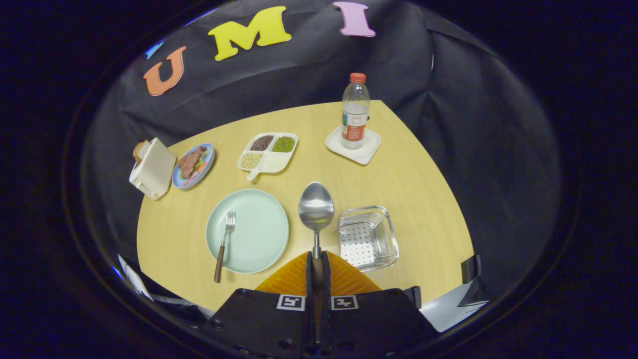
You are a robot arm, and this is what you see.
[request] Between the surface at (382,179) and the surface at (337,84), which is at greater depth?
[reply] the surface at (337,84)
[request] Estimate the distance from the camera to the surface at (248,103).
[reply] 62cm
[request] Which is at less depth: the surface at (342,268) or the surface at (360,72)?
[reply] the surface at (342,268)
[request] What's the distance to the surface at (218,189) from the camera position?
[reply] 39cm
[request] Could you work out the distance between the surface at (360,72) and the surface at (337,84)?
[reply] 14cm
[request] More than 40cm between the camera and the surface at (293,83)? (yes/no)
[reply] yes
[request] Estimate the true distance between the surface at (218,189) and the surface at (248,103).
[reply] 52cm
